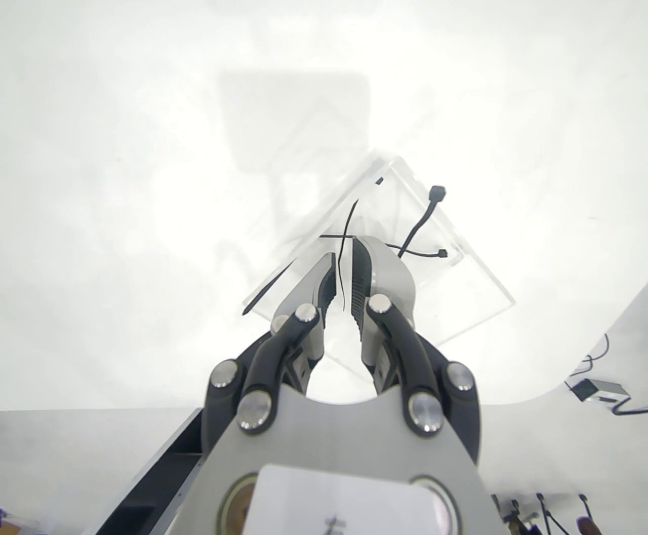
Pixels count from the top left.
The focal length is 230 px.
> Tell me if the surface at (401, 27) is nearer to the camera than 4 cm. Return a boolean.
False
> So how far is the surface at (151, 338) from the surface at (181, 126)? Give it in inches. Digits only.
6.5
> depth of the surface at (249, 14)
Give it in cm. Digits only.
8.8
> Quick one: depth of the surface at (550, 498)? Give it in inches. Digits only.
95.7
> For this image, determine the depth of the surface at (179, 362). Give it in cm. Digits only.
19.5
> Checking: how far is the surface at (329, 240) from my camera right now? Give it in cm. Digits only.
13.8
